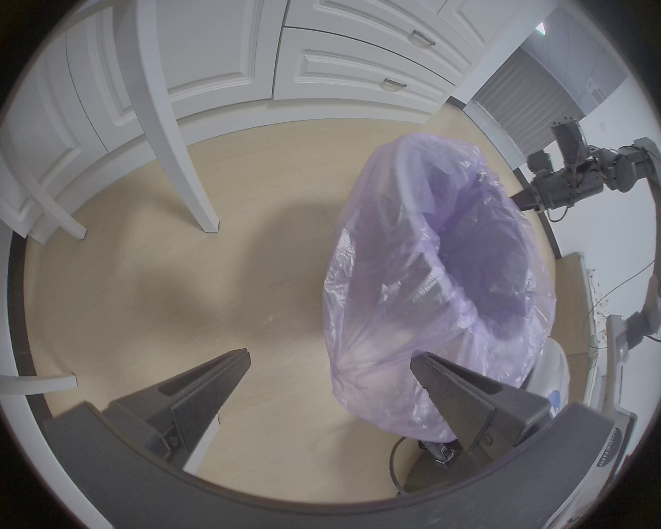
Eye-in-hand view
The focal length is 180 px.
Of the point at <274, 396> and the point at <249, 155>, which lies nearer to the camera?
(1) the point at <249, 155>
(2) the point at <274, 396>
2
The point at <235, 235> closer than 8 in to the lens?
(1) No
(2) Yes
1
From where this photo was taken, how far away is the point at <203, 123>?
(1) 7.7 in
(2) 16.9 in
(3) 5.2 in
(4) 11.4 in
4
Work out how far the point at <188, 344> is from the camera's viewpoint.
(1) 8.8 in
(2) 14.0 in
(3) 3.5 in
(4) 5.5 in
1
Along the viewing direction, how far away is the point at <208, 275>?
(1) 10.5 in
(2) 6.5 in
1
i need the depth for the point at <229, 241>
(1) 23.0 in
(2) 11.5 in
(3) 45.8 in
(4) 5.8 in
2
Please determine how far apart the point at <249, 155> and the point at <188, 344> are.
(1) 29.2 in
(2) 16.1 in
2
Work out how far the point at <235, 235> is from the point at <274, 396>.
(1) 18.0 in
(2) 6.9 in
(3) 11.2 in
3
